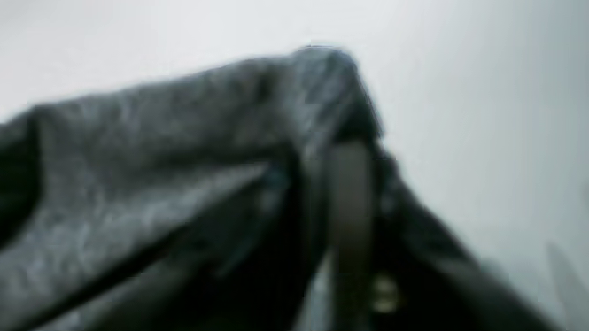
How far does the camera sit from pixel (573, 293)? 9.1 inches
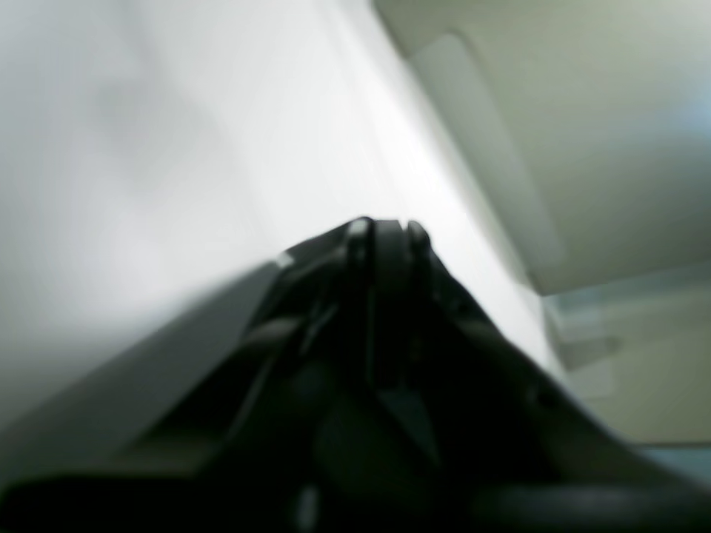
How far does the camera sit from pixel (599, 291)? 39.1 inches
